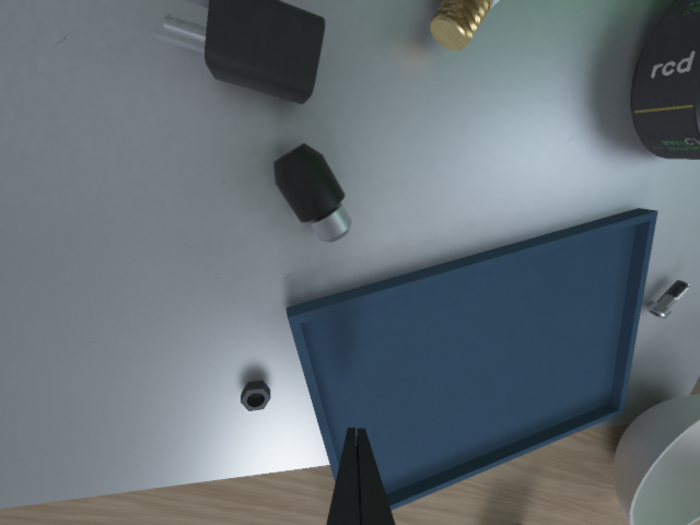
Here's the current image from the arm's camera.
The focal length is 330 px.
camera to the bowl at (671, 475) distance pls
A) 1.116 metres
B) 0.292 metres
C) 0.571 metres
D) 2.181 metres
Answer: B
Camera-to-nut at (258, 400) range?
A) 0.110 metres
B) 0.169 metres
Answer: B
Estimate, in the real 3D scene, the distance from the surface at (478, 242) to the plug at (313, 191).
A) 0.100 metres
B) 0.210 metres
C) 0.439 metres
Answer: A
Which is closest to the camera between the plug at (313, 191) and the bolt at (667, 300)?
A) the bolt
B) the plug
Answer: B
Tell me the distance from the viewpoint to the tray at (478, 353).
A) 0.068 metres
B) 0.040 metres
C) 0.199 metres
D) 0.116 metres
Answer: C
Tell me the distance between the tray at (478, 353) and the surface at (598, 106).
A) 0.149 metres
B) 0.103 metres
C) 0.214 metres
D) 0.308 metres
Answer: A
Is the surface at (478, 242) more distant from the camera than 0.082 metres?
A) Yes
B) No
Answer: A
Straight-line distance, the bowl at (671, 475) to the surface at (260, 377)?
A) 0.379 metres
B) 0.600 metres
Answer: A
